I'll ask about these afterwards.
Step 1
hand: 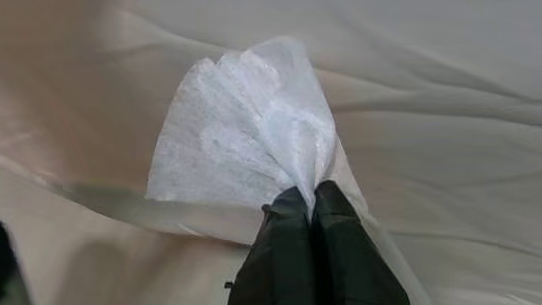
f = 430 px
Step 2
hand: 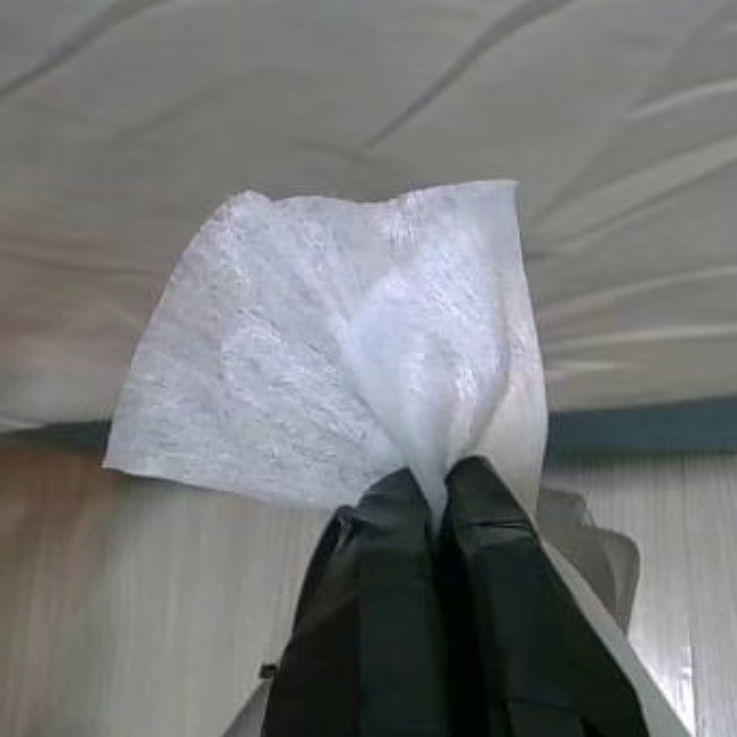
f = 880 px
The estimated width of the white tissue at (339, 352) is 5.7 cm.
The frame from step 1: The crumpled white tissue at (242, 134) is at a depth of 11.7 cm.
